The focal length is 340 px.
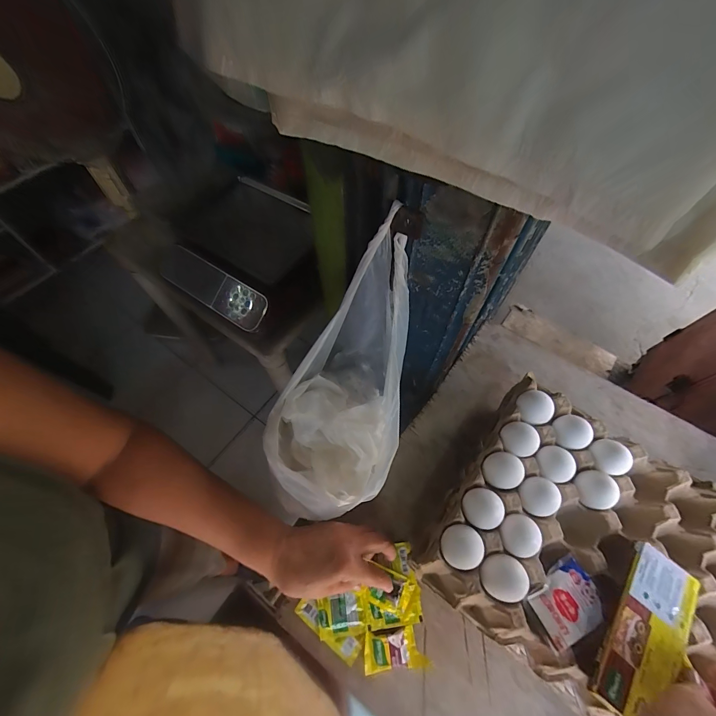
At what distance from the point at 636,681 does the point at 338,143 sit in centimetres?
48.4

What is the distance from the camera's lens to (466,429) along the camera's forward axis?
0.52 metres

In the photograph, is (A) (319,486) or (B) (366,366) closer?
(A) (319,486)

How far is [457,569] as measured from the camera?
1.167 feet

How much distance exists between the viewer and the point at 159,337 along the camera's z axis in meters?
1.55

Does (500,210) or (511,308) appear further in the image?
(511,308)

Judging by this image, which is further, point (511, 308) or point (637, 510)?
point (511, 308)

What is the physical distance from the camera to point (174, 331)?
59.09 inches

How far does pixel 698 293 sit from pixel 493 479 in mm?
2347

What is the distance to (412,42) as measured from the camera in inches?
4.71

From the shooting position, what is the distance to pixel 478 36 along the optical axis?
107mm

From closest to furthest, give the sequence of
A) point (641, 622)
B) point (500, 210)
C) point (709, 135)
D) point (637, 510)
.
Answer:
1. point (709, 135)
2. point (500, 210)
3. point (641, 622)
4. point (637, 510)

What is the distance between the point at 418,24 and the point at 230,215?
0.93 m

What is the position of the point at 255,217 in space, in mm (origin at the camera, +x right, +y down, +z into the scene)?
(-273, -375, 901)

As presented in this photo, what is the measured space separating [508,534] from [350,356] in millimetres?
297

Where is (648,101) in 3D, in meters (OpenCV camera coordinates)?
(0.076, -0.068, 0.089)

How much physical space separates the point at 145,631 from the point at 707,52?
0.66 metres

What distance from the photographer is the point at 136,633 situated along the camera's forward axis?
1.434 feet

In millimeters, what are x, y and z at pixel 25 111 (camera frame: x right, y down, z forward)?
(-784, -581, 795)

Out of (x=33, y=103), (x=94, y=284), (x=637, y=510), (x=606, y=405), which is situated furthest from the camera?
(x=94, y=284)

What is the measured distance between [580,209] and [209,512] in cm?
41.7

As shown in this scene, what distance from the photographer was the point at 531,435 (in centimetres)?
39.8

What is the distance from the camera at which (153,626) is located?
17.32 inches
